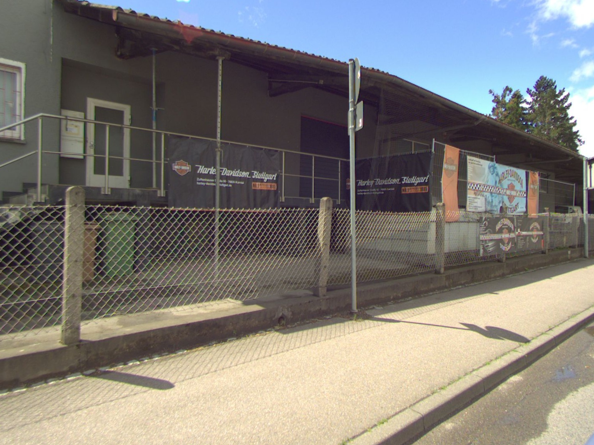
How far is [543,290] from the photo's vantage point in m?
7.63

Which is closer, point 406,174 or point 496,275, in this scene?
point 496,275

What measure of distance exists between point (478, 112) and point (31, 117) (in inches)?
431

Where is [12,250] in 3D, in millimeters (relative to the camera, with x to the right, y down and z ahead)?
(-2164, 207, 3103)

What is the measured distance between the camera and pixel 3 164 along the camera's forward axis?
732 cm

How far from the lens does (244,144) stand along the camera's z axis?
8.90 metres

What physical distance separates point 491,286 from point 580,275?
11.3 ft

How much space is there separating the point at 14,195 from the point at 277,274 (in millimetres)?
4994

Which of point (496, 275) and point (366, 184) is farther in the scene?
point (366, 184)

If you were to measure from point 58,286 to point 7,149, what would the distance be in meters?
3.07

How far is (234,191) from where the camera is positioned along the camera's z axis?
28.5 feet

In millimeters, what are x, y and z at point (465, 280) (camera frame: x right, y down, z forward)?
(3282, 1087, 8150)

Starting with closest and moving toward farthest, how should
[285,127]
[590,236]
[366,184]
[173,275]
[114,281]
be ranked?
[114,281] < [173,275] < [366,184] < [285,127] < [590,236]

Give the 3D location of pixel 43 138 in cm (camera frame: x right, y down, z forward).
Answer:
(-482, -155, 774)

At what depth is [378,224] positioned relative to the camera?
413 inches

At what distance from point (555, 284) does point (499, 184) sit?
423 centimetres

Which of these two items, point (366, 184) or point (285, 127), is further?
point (285, 127)

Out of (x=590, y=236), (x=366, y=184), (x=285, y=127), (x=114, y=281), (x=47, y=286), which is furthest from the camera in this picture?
(x=590, y=236)

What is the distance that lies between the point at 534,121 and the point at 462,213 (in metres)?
77.9

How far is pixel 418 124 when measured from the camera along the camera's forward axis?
16634mm

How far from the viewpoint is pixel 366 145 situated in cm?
1443

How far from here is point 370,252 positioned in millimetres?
10699

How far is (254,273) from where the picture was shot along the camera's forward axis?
302 inches
